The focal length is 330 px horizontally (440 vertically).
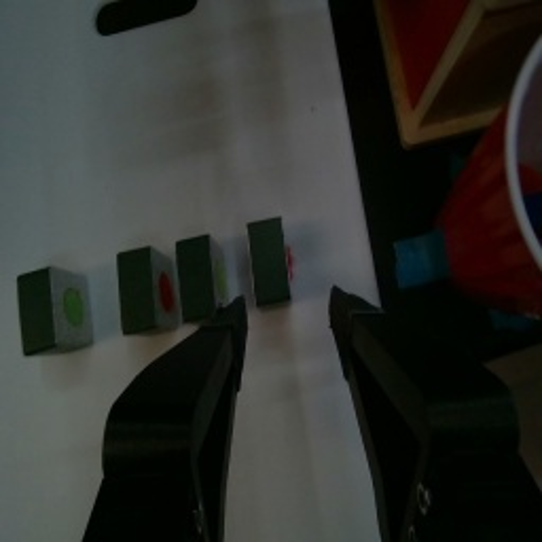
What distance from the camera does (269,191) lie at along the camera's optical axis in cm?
22.7

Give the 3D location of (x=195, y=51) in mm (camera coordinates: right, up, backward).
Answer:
(-57, 121, -241)

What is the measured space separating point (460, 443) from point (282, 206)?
0.556 feet

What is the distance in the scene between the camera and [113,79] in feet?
0.795

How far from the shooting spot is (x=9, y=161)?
0.240 meters

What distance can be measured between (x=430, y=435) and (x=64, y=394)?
0.230 meters

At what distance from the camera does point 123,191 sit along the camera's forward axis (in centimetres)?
23.3

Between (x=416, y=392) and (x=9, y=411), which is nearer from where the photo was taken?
(x=416, y=392)

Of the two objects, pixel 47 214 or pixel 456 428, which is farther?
pixel 47 214

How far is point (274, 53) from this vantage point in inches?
9.32

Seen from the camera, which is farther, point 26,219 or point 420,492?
point 26,219

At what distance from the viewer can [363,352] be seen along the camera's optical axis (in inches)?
4.26

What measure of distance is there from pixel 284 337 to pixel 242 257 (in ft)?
0.160

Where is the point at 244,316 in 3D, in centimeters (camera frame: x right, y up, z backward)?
(-1.2, -1.4, -14.3)

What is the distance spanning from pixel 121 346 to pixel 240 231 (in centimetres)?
9.7

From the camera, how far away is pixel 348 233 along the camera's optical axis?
219 mm

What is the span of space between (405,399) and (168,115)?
21.9cm

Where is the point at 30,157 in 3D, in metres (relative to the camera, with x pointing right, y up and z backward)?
(-0.177, 0.062, -0.240)

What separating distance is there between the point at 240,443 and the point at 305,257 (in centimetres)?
9.9

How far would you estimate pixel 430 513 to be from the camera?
0.073 m

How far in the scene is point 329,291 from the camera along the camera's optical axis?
21.7 cm
